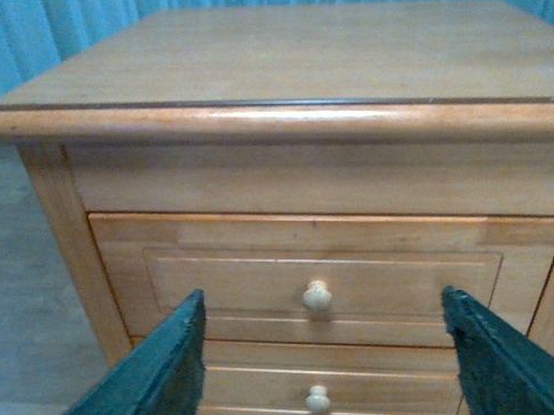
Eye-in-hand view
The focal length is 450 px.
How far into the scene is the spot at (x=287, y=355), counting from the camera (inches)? about 17.4 in
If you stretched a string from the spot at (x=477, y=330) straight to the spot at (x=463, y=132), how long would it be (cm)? about 22.7 cm
